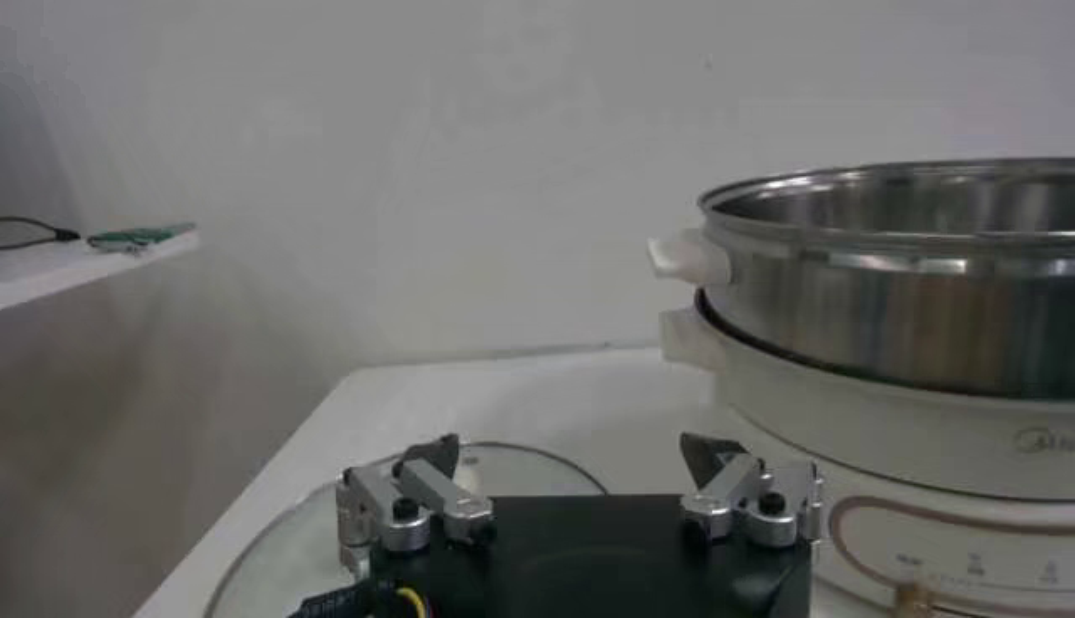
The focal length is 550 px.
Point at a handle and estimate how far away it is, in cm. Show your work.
Pixel: (689, 261)
Edges: (650, 257), (729, 257)
Size in pixels = 729 - 650 = 79 px
Physical size ≈ 4.7 cm
Distance = focal length × physical size / size in pixels = 550 × 4.7 / 79 = 32.7 cm
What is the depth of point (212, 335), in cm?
73.7
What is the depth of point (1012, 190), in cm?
41.4
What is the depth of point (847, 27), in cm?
57.8
